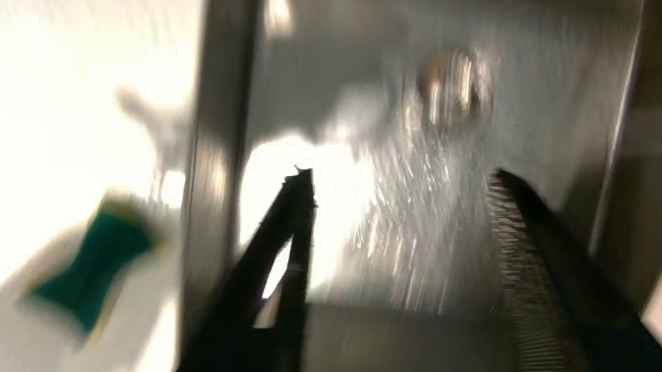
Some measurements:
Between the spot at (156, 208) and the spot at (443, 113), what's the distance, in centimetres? roughly 39.0cm
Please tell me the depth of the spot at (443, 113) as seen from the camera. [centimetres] roughly 60.6cm
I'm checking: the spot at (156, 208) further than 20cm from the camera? yep
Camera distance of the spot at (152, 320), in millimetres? roughly 368mm
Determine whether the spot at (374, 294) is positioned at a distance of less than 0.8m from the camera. yep
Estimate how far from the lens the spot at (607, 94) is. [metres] roughly 0.603m
